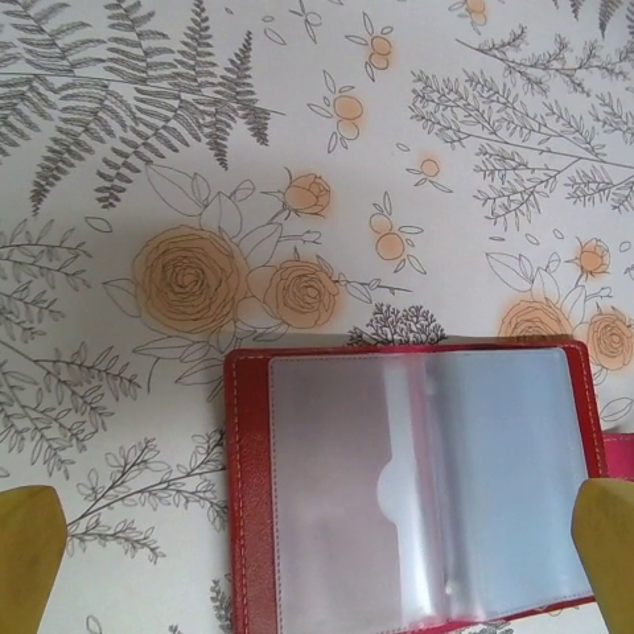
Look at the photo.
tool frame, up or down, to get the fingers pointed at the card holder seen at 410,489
down
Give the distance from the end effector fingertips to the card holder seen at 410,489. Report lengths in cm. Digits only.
10.8
